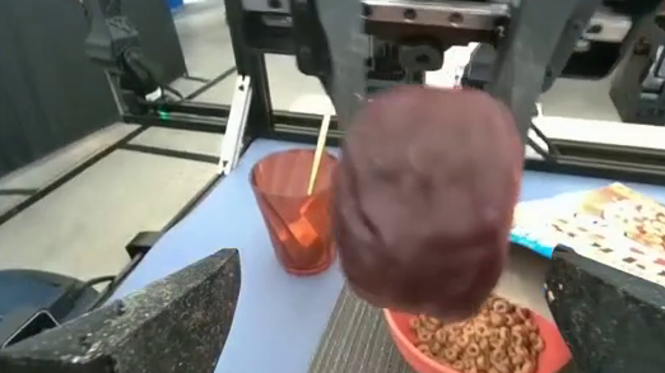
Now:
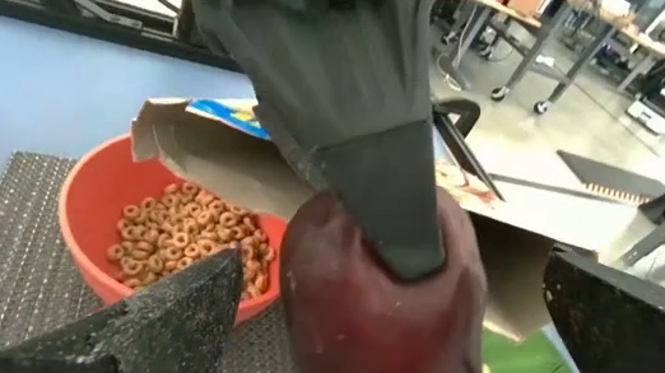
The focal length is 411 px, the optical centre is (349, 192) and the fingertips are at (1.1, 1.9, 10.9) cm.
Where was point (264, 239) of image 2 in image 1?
[534, 329]
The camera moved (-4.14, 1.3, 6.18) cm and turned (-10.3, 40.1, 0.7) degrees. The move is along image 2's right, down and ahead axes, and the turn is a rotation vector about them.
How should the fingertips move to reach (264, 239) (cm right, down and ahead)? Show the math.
Same point in image 1: (534, 329)
Lens distortion: small
With the camera's turn undone = (534, 329) rotated by (10.3, -40.1, -0.7) degrees = (231, 243)
Parallax in x = 231 − 264 = -33 px
Pixels from centre = 231 − 349 = -118 px
Depth = (focal length × move right − pixels from centre × move ahead) / parallax = (411 × (-4.14) − (-118) × 6.18) / (-33) = (-1701.54 − (-729.24)) / (-33) = -972.3 / (-33) = 29.5 cm
Right of the camera = (x − centre x) × depth / focal length = (264 − 349) × 29.5 / 411 = -6.1 cm
Down from the camera = (y − centre y) × depth / focal length = (239 − 192) × 29.5 / 411 = 3.4 cm
Offset = (right, down, depth) − fingertips = (-6.1, 3.4, 29.5) − (1.1, 1.9, 10.9) = (-7.2, 1.5, 18.6) cm
Between the fingers? no
